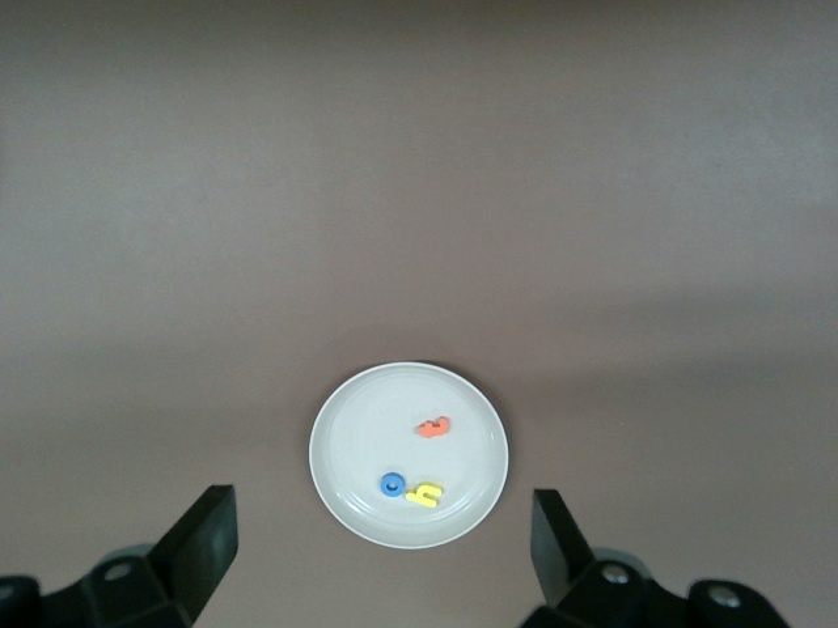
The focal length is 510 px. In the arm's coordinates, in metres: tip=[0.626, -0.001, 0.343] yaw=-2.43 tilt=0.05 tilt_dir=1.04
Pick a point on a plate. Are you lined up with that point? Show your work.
Plate: pixel (409, 419)
Going straight down, the gripper lands at: (425, 329)
Error right in the image ≈ -0.017 m
Error up in the image ≈ -0.093 m
Image right, in the arm's axes = (cos(yaw), sin(yaw)) = (cos(-2.43), sin(-2.43)) = (-0.757, -0.653)
Image up, in the arm's axes = (-sin(yaw), cos(yaw)) = (0.653, -0.757)
Move = error right · image right + error up · image up = -0.017 · (-0.757, -0.653) + (-0.093) · (0.653, -0.757) = (-0.048, 0.082) m
New position = tip + move = (0.626, -0.001) + (-0.048, 0.082) = (0.578, 0.081) m
Length of the move = √((-0.048)² + 0.082²) = 0.095 m
Lined up (within 0.02 m)? 0.095 ≥ 0.02, so no
